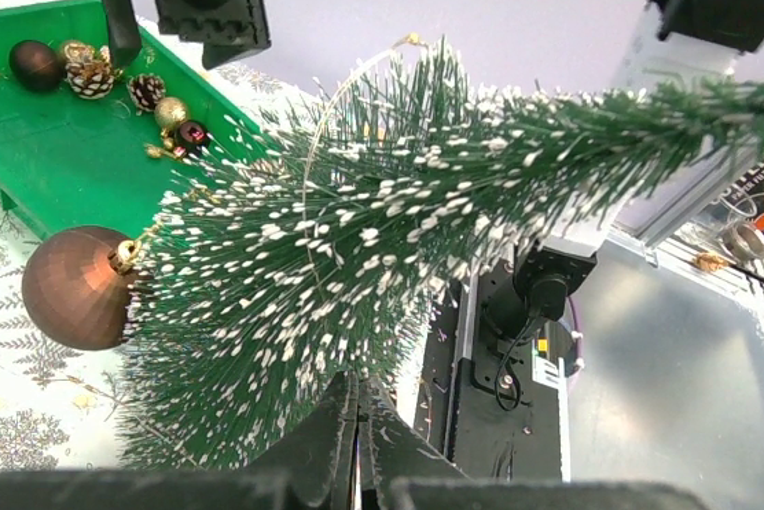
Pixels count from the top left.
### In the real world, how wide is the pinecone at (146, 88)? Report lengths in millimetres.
38 mm

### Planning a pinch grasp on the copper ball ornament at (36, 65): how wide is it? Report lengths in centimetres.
4.5 cm

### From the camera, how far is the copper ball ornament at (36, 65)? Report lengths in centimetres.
53.3 cm

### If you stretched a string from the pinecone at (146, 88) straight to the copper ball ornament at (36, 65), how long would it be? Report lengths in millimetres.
104 mm

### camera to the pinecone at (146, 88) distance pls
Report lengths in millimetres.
580 mm

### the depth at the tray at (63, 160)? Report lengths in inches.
20.6 in

